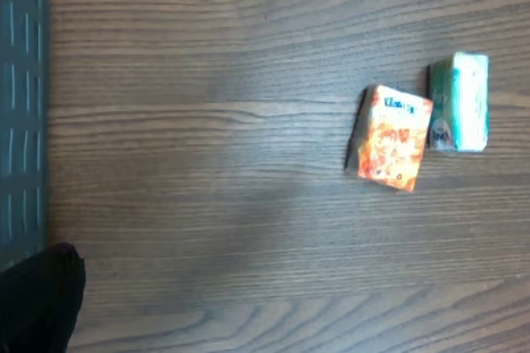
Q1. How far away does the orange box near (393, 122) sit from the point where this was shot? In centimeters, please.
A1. About 33.6 centimeters.

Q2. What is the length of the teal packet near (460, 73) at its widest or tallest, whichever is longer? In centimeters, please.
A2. About 7.4 centimeters.

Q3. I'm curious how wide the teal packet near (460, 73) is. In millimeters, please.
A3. About 41 millimeters.

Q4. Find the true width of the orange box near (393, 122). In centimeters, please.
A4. About 5.5 centimeters.

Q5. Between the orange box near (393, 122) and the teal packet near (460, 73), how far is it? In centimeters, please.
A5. About 6.2 centimeters.

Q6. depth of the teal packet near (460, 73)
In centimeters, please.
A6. About 32.4 centimeters.

